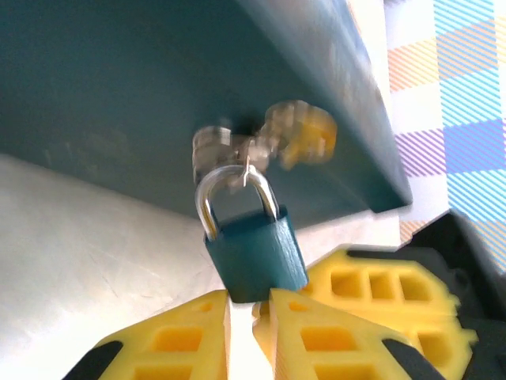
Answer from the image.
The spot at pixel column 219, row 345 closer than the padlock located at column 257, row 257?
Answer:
yes
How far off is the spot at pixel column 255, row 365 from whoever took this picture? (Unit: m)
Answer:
0.203 m
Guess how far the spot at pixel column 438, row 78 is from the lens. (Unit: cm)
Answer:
58.8 cm
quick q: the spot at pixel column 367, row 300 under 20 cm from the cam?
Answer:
yes
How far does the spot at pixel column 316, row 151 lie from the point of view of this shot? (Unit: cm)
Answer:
7.6 cm
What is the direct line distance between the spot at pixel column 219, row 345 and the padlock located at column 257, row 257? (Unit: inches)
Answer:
1.0 in
